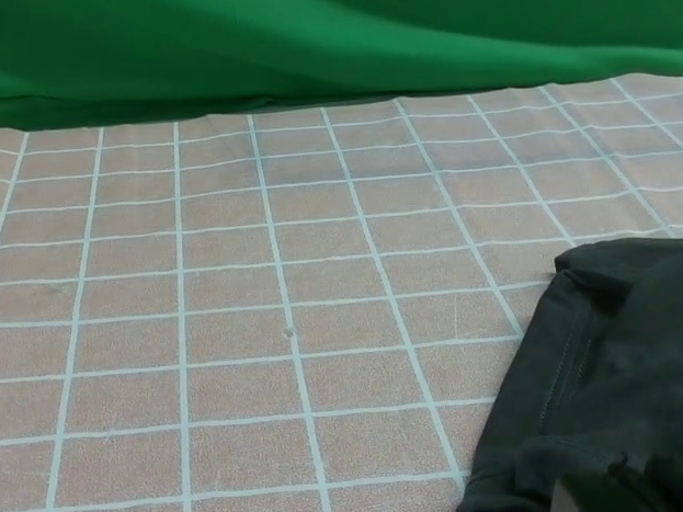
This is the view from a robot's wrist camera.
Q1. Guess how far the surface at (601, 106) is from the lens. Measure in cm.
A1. approximately 60.8cm

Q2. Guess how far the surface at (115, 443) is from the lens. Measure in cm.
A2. approximately 35.5cm

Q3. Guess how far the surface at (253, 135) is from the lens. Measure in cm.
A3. approximately 58.9cm

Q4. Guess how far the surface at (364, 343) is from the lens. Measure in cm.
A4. approximately 40.5cm

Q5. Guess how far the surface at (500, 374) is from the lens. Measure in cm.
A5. approximately 38.6cm

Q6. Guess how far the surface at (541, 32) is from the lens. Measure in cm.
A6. approximately 66.6cm

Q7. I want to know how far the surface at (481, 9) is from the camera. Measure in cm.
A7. approximately 65.0cm

